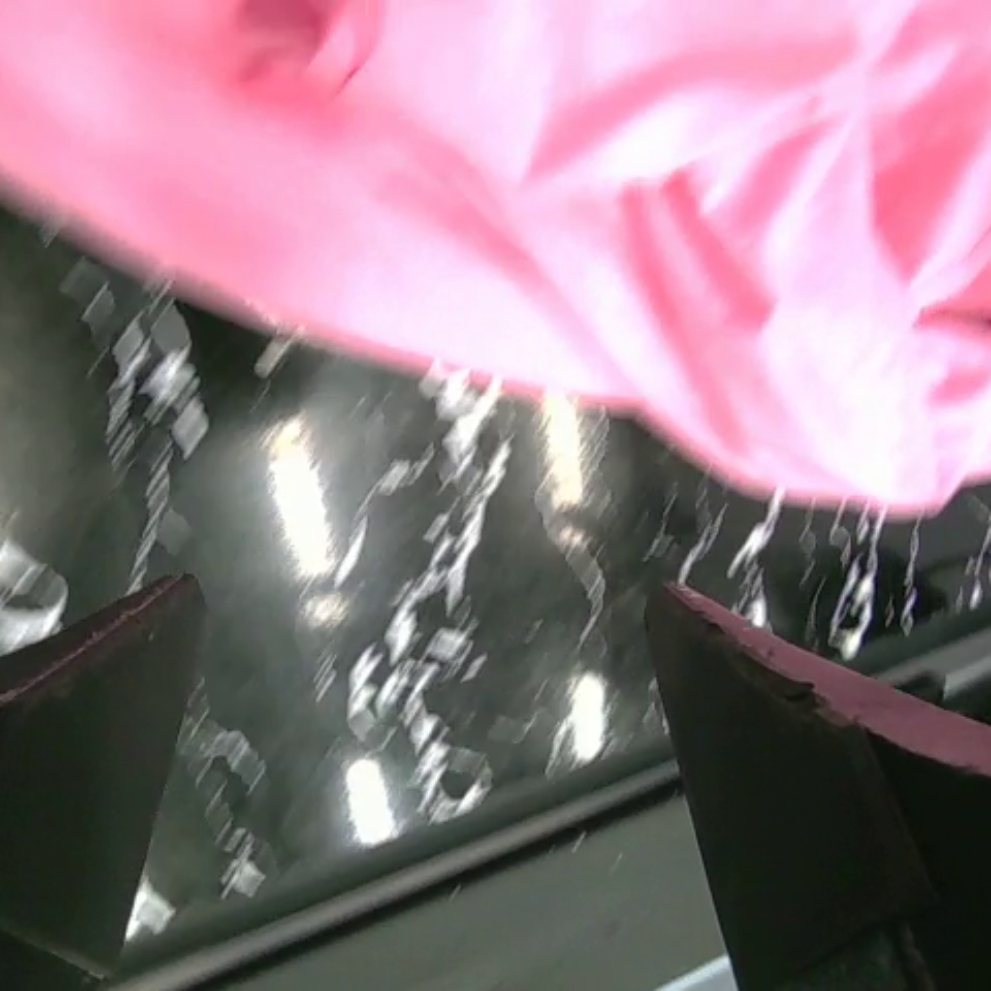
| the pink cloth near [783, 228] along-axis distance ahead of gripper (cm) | 14.6 |
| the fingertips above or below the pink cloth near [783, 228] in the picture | below |
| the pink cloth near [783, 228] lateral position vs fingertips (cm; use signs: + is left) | -11.0 |
